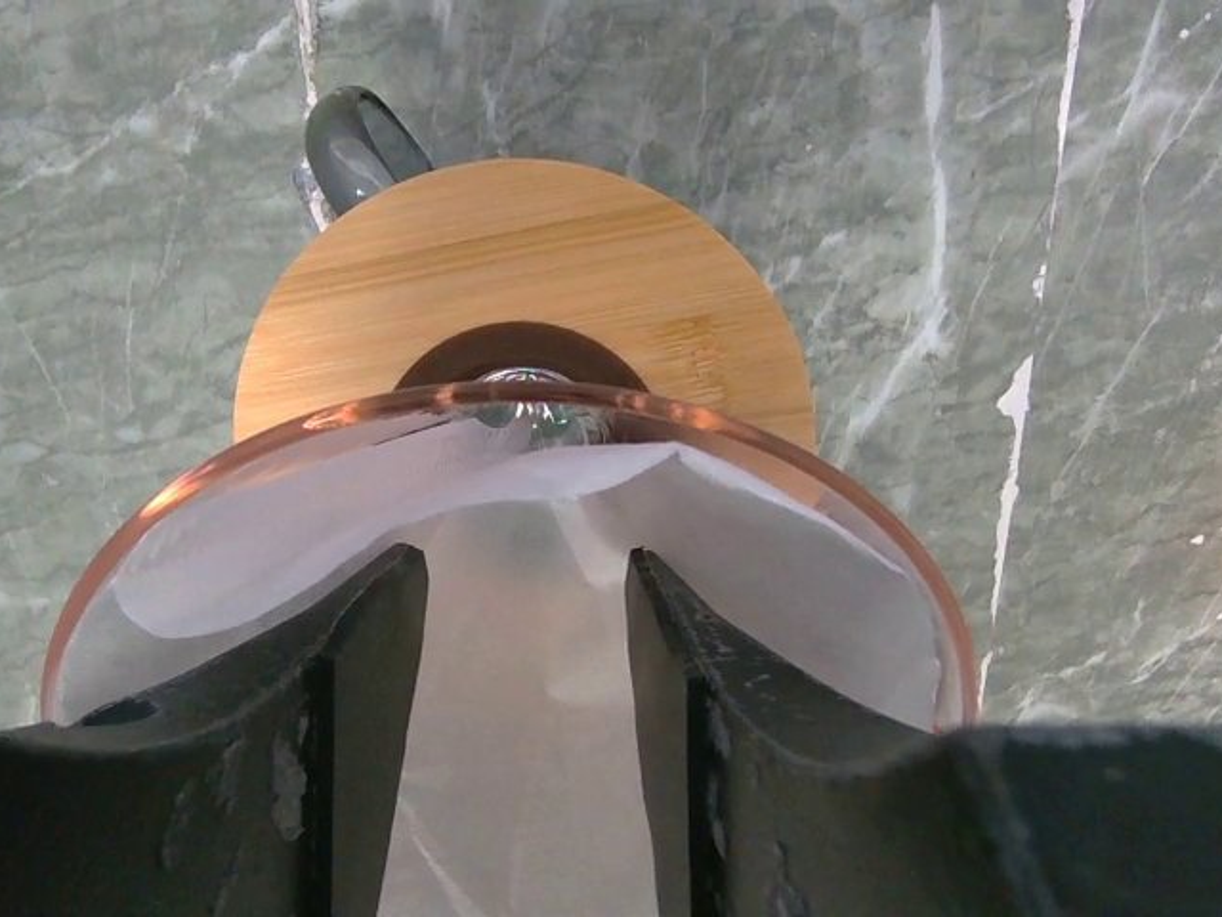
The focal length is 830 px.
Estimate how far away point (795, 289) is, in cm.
26.3
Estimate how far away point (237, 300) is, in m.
0.268
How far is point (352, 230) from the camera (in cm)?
15.5
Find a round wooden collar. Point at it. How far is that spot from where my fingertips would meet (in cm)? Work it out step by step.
Where the fingertips would meet: at (523, 560), depth ≈ 14.9 cm
Round wooden collar: at (512, 249), depth ≈ 15.5 cm
Ahead = object depth − fingertip depth = 15.5 − 14.9 = 0.6 cm
Right of the fingertips ≈ -0.2 cm
Down from the fingertips ≈ -5.8 cm
Straight-line distance = √(ahead² + right² + down²) = √(0.6² + (-0.2)² + (-5.8)²) = 5.8 cm
